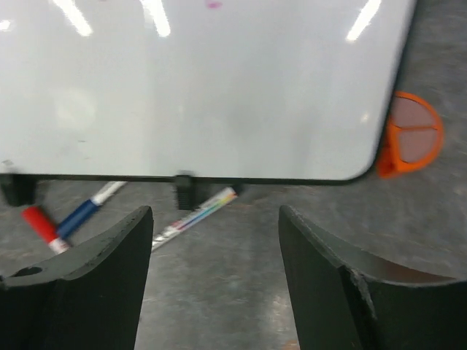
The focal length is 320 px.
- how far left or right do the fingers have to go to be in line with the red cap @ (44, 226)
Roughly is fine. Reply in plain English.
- The TCP must translate sideways to align with the red cap @ (44, 226), by 15 centimetres left.
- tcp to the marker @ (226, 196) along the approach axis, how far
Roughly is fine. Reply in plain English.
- The fingertips would draw level with the marker @ (226, 196) after a forward move of 7 centimetres.
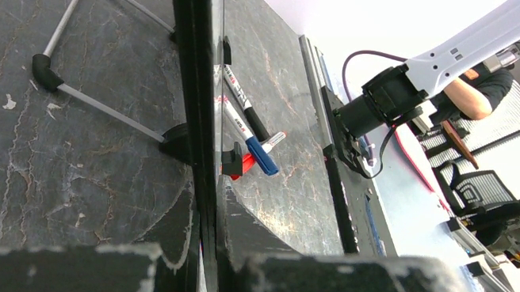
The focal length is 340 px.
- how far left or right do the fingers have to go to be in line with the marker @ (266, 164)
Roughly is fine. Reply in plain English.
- The TCP must translate sideways to align with the marker @ (266, 164), by 5 centimetres right.
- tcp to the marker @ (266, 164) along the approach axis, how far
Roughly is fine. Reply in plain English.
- The fingertips would draw level with the marker @ (266, 164) after a forward move of 11 centimetres.
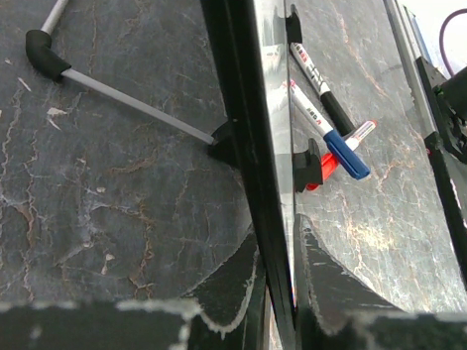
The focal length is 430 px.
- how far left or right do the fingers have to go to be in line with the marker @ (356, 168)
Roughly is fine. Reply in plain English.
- The TCP must translate sideways to align with the marker @ (356, 168), by 5 centimetres right.
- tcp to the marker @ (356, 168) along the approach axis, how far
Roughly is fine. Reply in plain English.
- The fingertips would draw level with the marker @ (356, 168) after a forward move of 12 centimetres.
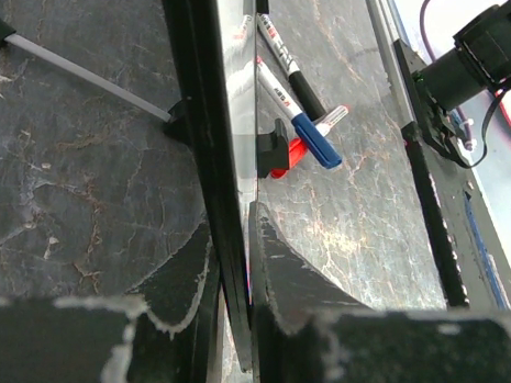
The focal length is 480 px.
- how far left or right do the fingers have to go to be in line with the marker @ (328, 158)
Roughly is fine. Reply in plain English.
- The TCP must translate sideways to align with the marker @ (328, 158), by 6 centimetres right.
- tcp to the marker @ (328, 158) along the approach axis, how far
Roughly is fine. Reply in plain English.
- The fingertips would draw level with the marker @ (328, 158) after a forward move of 11 centimetres.
